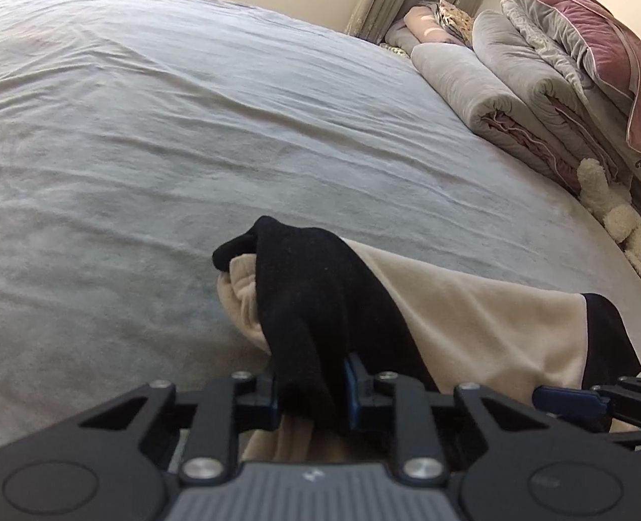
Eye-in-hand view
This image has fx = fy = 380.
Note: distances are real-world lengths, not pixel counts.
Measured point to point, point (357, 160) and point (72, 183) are 284 mm apart.
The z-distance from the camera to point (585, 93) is 598 mm.
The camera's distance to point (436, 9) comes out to 1718 mm.
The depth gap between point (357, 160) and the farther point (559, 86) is 243 mm.
